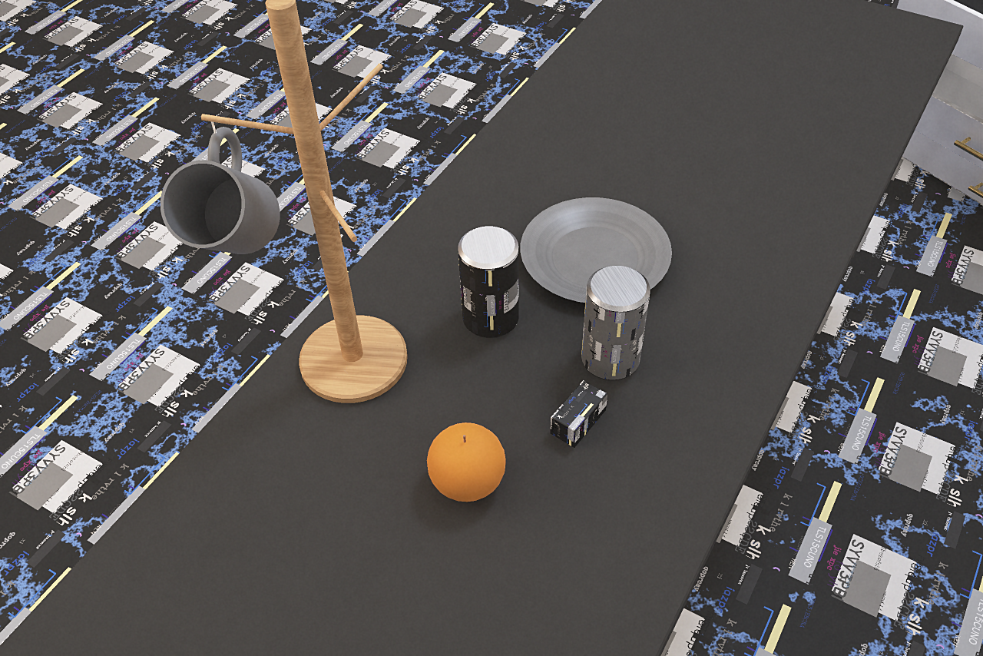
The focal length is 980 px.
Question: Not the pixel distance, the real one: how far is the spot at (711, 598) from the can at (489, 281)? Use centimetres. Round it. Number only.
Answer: 84

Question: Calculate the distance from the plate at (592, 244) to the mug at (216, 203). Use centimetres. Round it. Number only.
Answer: 48

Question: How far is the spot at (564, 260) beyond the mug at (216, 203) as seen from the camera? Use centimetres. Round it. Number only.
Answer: 25

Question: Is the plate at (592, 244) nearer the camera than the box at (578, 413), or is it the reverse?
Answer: box

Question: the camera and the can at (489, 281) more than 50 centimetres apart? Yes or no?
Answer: yes

